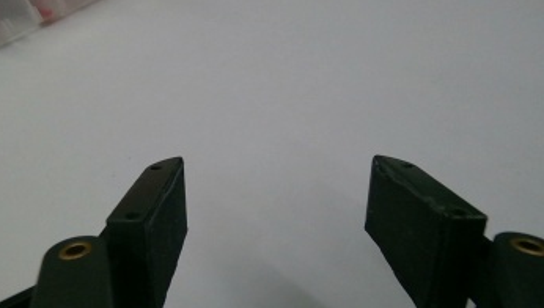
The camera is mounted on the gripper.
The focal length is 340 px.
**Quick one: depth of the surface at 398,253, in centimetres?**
~8.6 cm

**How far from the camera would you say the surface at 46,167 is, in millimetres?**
~184 mm

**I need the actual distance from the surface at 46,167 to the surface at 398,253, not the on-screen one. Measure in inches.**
~7.4 in

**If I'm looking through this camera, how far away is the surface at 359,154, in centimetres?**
~18.2 cm

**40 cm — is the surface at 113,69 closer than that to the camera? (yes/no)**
yes

